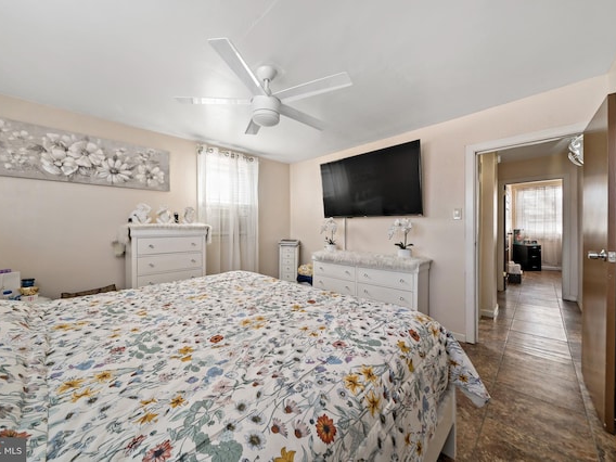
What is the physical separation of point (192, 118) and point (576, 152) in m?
4.07

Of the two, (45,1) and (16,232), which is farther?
(16,232)

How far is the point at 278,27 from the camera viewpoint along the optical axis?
144 centimetres

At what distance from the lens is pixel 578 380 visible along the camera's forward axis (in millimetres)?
2016

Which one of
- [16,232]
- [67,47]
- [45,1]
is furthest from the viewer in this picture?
[16,232]

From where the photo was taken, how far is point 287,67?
5.80 feet

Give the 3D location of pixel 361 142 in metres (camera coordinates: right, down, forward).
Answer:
(0.73, -1.23, 3.45)

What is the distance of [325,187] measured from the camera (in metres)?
3.87

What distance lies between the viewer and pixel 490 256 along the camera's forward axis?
11.4 feet

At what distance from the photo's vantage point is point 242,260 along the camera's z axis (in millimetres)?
3824

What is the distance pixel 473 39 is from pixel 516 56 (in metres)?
0.44

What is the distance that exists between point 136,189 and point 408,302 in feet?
11.0

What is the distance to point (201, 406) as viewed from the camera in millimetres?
639

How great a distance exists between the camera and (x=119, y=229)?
2608 millimetres

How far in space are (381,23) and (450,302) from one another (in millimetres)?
2659

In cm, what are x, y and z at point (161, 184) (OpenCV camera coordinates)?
(-186, -58, 300)

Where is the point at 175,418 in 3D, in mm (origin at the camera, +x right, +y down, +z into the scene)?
(-331, 461, 592)

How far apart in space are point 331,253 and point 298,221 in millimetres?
1229

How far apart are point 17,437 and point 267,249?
146 inches

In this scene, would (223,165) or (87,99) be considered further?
(223,165)

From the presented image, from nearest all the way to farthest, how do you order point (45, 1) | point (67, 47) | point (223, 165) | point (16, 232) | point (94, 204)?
1. point (45, 1)
2. point (67, 47)
3. point (16, 232)
4. point (94, 204)
5. point (223, 165)

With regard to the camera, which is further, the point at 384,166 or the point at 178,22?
the point at 384,166

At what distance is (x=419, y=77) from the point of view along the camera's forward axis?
1970 mm
